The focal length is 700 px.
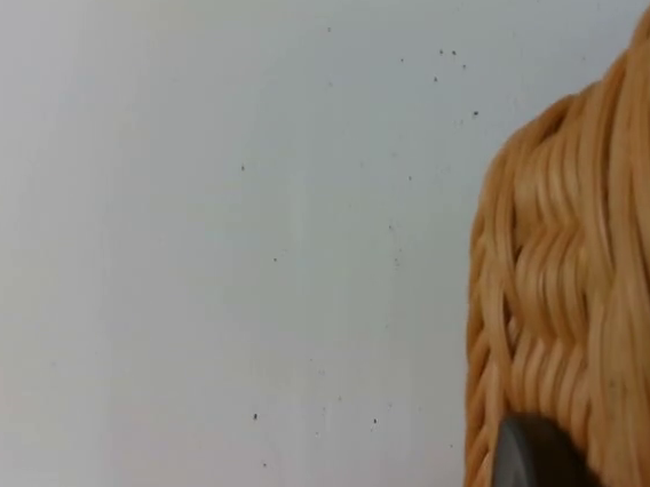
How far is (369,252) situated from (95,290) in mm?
78

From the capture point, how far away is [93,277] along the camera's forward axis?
184 mm

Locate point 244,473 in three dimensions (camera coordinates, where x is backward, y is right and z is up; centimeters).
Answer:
(-19.8, -2.3, -6.5)

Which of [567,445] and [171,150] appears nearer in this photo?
[567,445]

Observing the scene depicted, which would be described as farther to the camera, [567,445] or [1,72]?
[1,72]

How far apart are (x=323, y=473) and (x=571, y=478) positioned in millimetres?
122

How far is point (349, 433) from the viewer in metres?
0.208

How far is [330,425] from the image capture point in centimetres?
20.6

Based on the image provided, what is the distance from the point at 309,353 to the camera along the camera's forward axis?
204mm

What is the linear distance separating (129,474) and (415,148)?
12.4 cm

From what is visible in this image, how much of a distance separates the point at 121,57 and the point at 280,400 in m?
0.104

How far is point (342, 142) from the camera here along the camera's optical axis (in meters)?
0.207

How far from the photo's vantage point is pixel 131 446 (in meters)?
0.187

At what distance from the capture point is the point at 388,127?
211 mm

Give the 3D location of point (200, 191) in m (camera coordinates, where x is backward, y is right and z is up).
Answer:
(-0.194, -0.034, 0.014)

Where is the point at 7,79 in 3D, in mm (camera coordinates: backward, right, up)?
(-179, -80, 41)

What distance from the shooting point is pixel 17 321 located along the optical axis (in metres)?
0.178

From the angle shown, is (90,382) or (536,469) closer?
(536,469)

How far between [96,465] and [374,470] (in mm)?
80

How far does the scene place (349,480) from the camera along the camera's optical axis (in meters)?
0.207
